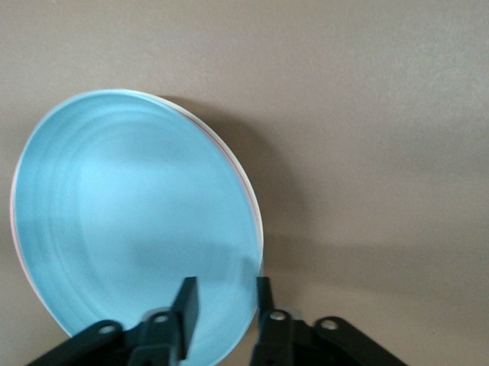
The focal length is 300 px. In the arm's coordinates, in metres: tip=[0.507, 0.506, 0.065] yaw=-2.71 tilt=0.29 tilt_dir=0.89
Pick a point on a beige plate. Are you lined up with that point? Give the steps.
Beige plate: pixel (257, 217)
Going straight down, the gripper lands at: (246, 256)
Gap right in the picture ≈ 0.009 m
Gap up in the picture ≈ 0.030 m
Picture right, in the arm's axes = (cos(yaw), sin(yaw)) = (cos(-2.71), sin(-2.71)) = (-0.908, -0.418)
Picture up, in the arm's axes = (-sin(yaw), cos(yaw)) = (0.418, -0.908)
Move = gap right * picture right + gap up * picture up = 0.009 * (-0.908, -0.418) + 0.030 * (0.418, -0.908) = (0.004, -0.031) m
New position = tip + move = (0.507, 0.506) + (0.004, -0.031) = (0.511, 0.475) m
Distance to move = sqrt(0.004^2 + (-0.031)^2) = 0.031 m
Lined up (within 0.02 m)? 0.031 >= 0.02, so no
